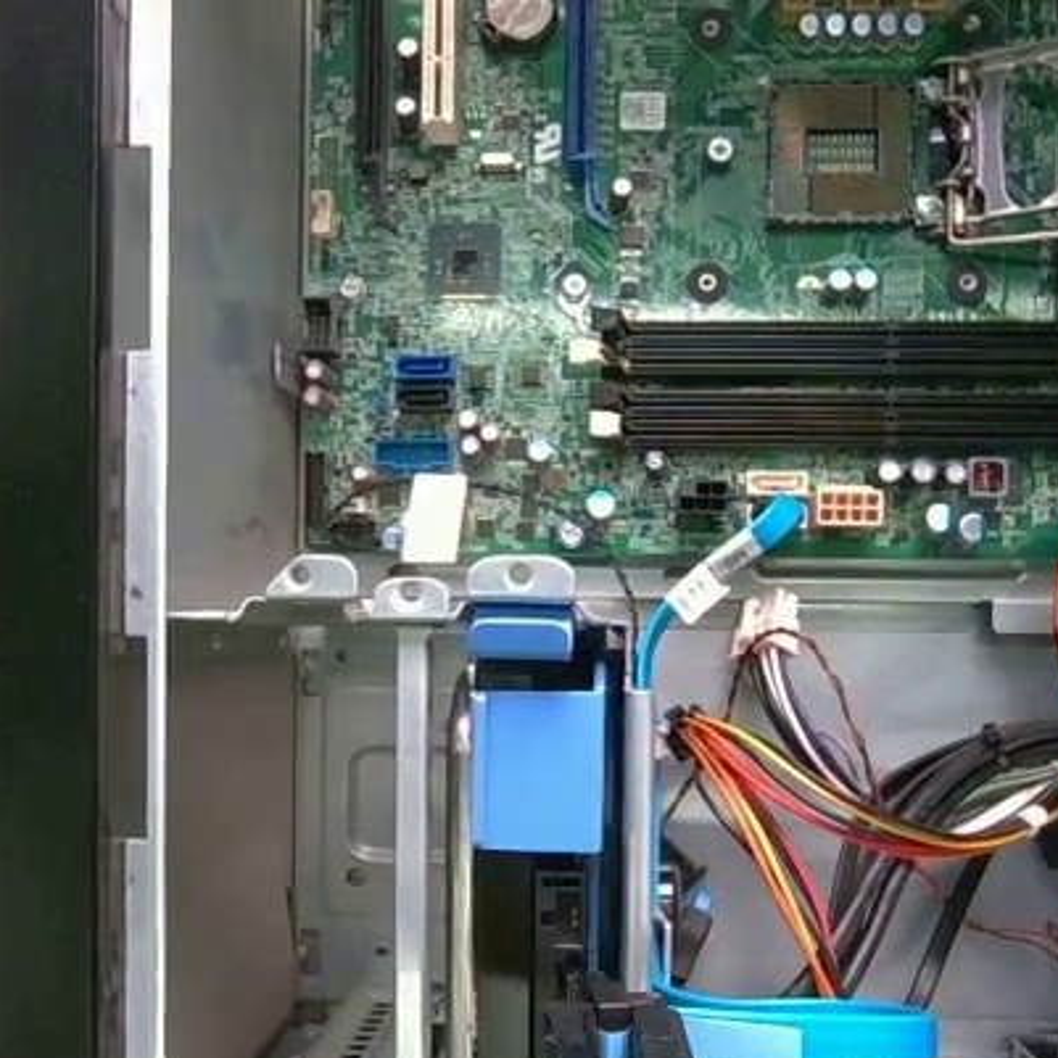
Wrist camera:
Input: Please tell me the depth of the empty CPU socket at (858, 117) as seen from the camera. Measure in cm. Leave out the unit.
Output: 30.4
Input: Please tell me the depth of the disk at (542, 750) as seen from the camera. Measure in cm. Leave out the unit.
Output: 17.1
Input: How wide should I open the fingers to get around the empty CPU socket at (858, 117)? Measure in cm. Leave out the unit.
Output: 4.1
